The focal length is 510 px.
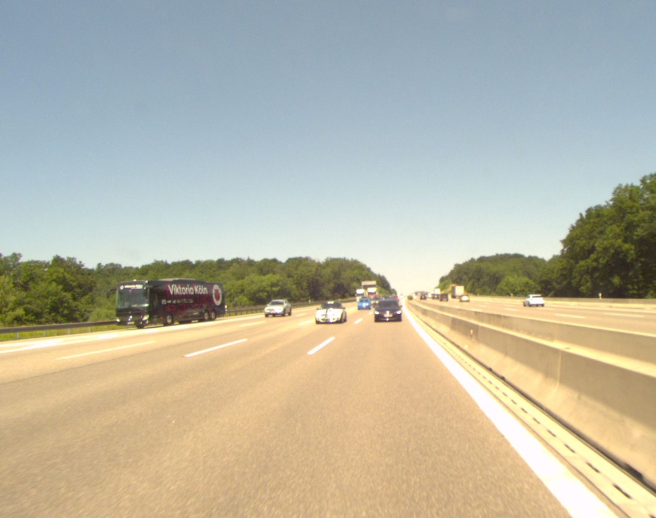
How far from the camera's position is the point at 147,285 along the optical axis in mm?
36919

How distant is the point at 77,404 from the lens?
900cm

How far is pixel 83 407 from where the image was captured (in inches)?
343

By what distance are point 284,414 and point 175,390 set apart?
11.0 ft

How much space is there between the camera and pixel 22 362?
16.2 meters

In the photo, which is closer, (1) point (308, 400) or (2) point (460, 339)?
(1) point (308, 400)

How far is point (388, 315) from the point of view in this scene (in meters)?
31.9

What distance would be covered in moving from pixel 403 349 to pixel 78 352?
11.3 m

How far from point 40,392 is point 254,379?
13.2 ft

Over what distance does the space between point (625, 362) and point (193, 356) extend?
1198cm

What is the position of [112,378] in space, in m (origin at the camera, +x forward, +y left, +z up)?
(11.93, 4.73, -2.75)

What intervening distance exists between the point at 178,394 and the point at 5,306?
3126 inches

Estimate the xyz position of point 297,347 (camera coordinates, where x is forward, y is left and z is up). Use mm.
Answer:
(17855, 918, -3134)

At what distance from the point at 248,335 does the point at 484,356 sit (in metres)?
15.3

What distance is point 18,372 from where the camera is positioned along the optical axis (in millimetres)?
13770

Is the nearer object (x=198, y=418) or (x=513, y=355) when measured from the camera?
(x=198, y=418)

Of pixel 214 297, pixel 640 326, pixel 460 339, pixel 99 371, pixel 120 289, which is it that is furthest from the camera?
pixel 214 297

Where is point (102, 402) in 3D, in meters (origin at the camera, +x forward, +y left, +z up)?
(9.09, 3.78, -2.50)

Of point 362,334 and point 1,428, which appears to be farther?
point 362,334

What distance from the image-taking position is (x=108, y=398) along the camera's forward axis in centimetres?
936

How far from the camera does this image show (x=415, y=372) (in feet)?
34.8

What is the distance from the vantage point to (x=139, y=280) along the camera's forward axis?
39.3 m

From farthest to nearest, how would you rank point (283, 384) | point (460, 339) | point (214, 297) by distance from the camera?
1. point (214, 297)
2. point (460, 339)
3. point (283, 384)
